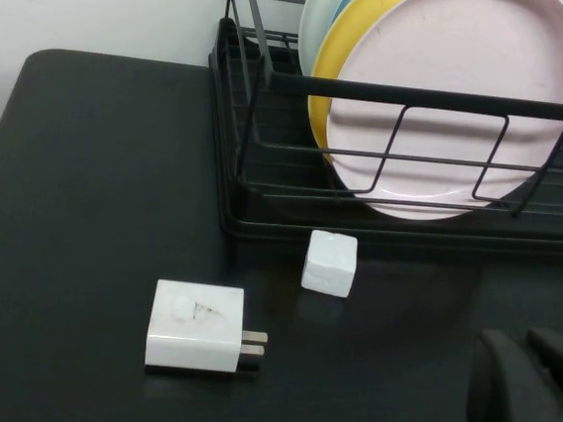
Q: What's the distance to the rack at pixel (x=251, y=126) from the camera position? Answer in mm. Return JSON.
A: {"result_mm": 437}
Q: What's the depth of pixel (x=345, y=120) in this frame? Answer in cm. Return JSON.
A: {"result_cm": 46.2}
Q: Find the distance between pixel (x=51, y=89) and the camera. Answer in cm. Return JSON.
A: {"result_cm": 57.5}
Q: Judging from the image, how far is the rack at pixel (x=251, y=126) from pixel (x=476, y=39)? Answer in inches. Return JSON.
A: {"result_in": 7.1}
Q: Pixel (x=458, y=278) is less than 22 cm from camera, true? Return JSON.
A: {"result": false}
